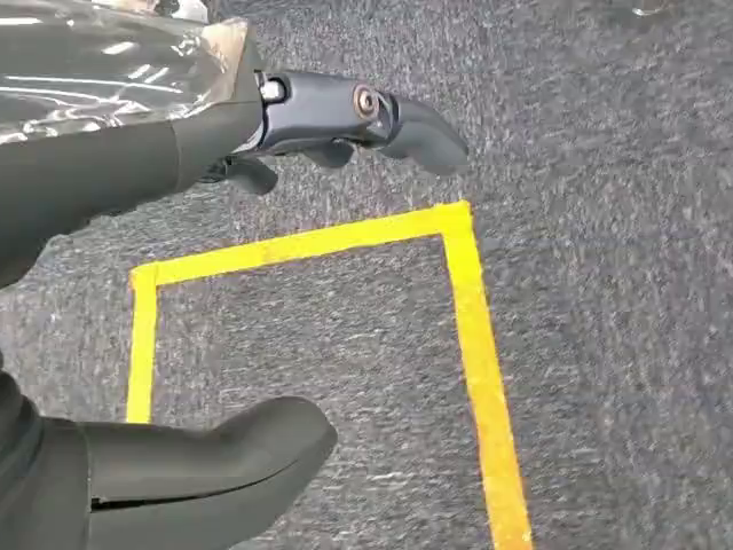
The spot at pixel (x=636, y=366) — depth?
10.7 in.
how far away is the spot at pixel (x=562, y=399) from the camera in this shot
11.0 in.
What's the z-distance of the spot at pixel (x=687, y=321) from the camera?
10.6 in.
